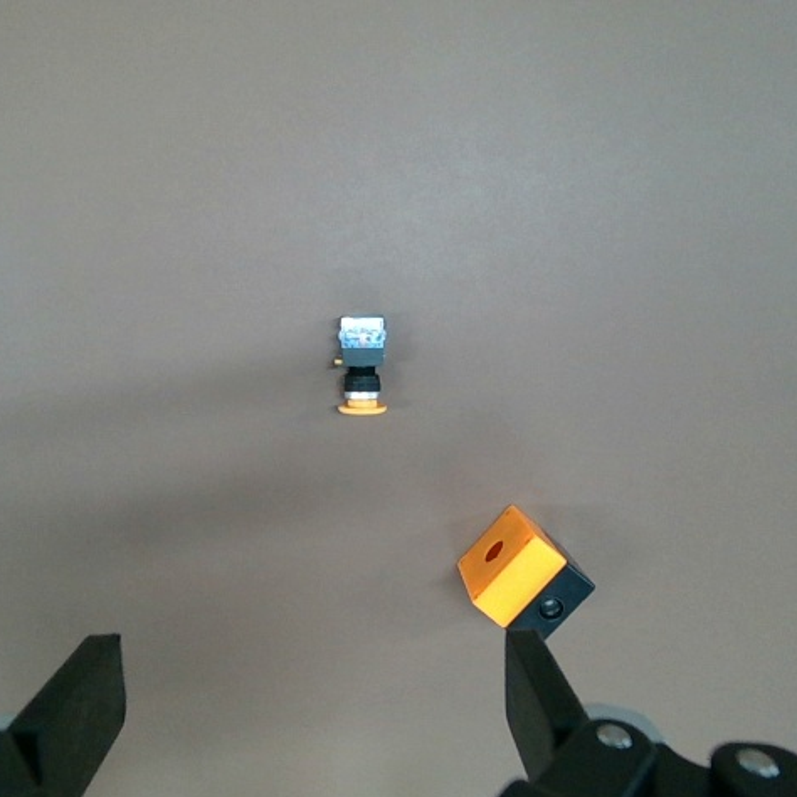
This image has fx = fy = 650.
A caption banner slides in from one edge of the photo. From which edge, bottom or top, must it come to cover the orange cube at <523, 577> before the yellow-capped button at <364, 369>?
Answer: Bottom.
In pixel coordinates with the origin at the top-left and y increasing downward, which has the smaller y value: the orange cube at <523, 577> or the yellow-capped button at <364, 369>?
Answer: The yellow-capped button.
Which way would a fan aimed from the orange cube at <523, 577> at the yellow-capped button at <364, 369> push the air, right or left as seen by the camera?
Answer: Left.
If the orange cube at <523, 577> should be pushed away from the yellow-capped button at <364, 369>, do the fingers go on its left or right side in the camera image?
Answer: Left.
